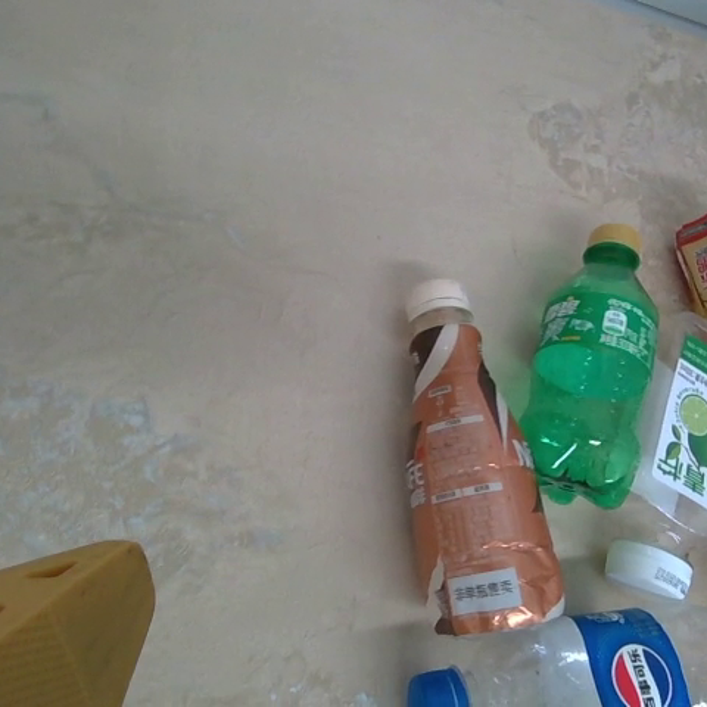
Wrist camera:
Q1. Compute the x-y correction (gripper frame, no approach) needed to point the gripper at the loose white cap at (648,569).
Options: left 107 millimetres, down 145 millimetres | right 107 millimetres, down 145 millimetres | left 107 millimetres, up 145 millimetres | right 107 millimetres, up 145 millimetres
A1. right 107 millimetres, down 145 millimetres

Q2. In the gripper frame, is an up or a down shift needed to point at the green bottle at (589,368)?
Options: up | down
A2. down

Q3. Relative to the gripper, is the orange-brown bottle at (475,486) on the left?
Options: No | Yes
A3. No

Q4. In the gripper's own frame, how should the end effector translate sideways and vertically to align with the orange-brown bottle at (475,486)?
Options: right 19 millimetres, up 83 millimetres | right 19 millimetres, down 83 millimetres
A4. right 19 millimetres, down 83 millimetres

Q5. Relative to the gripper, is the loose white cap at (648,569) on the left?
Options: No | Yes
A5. No

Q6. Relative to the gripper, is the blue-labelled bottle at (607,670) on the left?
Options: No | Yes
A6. No

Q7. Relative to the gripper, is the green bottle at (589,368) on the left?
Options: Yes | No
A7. No

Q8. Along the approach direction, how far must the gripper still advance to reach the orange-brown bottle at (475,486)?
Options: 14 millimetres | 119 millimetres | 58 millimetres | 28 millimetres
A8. 119 millimetres

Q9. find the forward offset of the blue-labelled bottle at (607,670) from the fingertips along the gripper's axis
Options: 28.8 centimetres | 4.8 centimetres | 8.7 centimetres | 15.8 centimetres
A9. 8.7 centimetres

